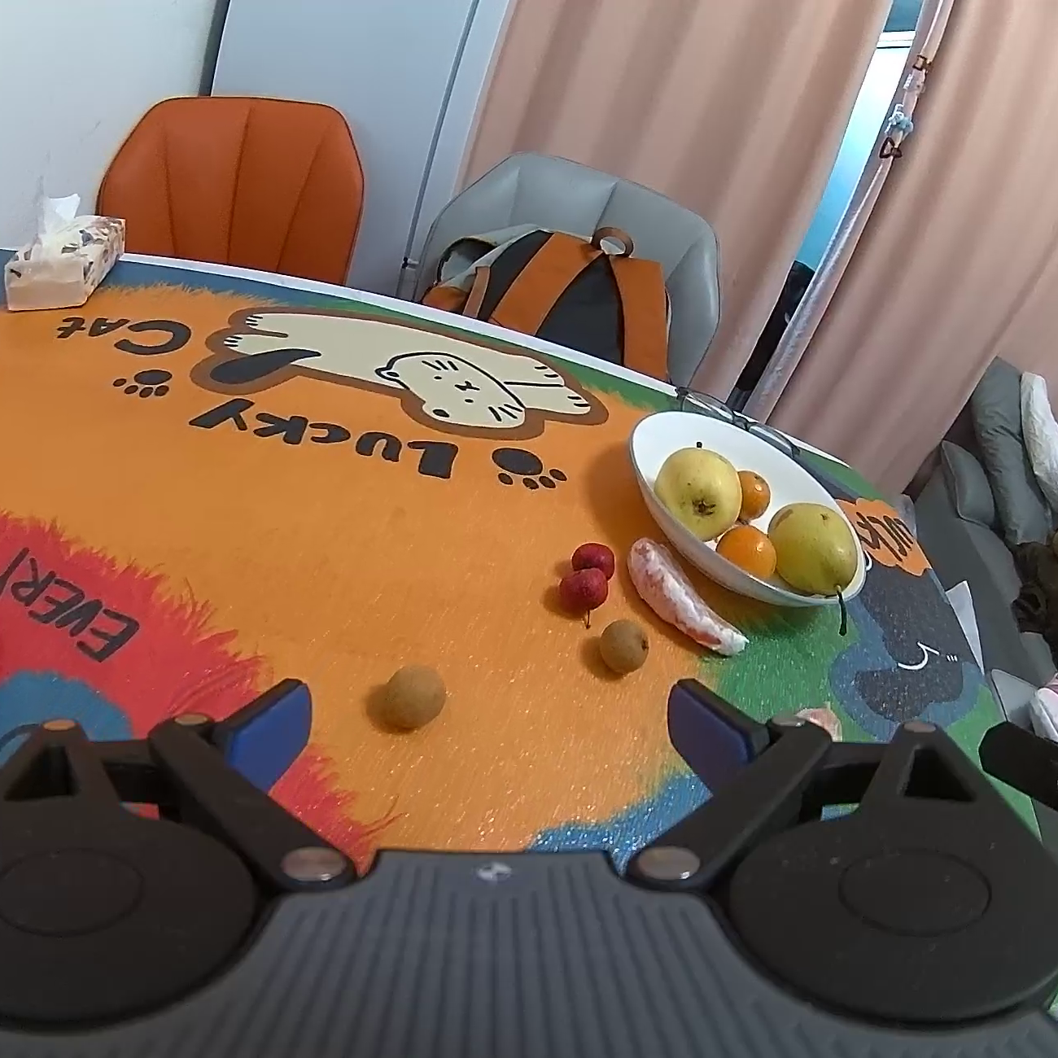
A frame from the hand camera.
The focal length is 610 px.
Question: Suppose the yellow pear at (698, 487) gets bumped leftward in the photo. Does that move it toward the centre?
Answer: Yes

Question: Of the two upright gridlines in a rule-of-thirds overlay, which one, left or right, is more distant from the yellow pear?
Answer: Left

